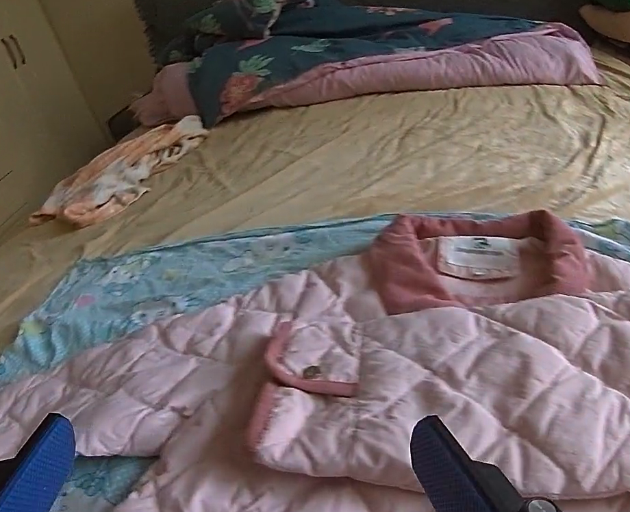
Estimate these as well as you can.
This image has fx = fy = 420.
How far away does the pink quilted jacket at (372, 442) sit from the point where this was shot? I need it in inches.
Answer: The camera is 9.9 in from the pink quilted jacket at (372, 442).
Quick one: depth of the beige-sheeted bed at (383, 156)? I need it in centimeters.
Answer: It's 74.8 cm away.
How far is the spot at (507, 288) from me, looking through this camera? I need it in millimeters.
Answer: Close to 395 mm.
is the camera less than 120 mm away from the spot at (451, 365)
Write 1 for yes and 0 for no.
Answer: 0
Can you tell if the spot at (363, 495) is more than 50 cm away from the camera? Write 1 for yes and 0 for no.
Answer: 0
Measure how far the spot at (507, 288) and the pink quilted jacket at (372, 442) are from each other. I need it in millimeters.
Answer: Just about 231 mm.
